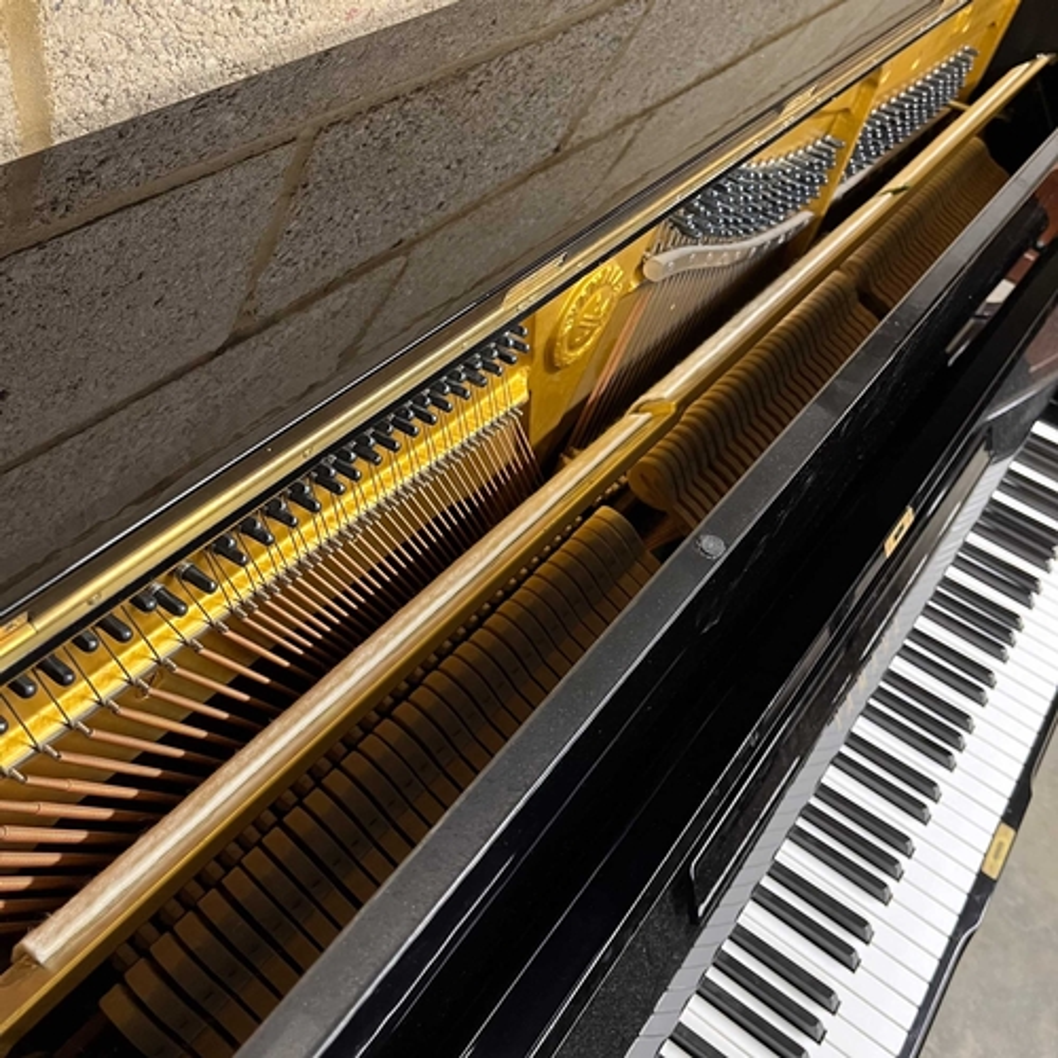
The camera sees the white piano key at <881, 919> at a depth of 106cm.
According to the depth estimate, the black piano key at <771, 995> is 99cm from the camera.
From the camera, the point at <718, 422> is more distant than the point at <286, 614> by 17cm.
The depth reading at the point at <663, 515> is 102cm.
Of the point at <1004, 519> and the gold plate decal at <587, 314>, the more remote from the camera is the point at <1004, 519>.
